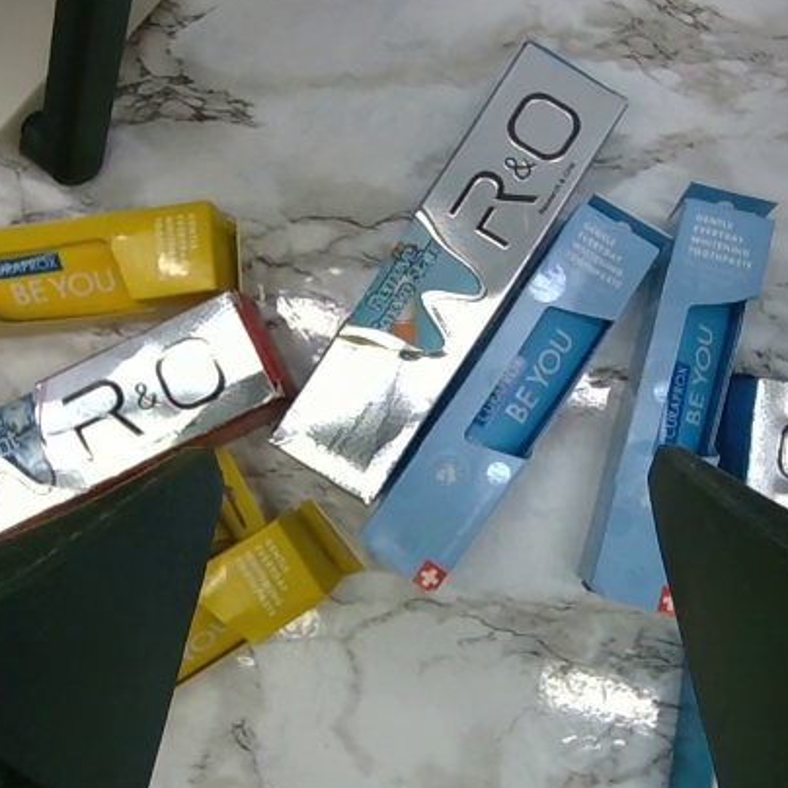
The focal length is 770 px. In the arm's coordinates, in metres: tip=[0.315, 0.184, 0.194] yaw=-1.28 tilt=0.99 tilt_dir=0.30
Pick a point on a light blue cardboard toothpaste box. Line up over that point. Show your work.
Light blue cardboard toothpaste box: pixel (463, 467)
Going straight down, the gripper lands at: (450, 460)
Offset right in the picture ≈ 0.005 m
Offset up in the picture ≈ -0.002 m
Picture right, in the arm's axes = (cos(yaw), sin(yaw)) = (cos(-1.28), sin(-1.28)) = (0.287, -0.958)
Picture up, in the arm's axes = (-sin(yaw), cos(yaw)) = (0.958, 0.287)
Move = offset right × picture right + offset up × picture up = 0.005 × (0.287, -0.958) + (-0.002) × (0.958, 0.287) = (0.000, -0.005) m
Target = tip + move = (0.315, 0.184) + (0.000, -0.005) = (0.315, 0.179) m
Length of the move = √(0.000² + (-0.005)²) = 0.005 m
Lined up already (within 0.02 m)? 0.005 < 0.02, so yes
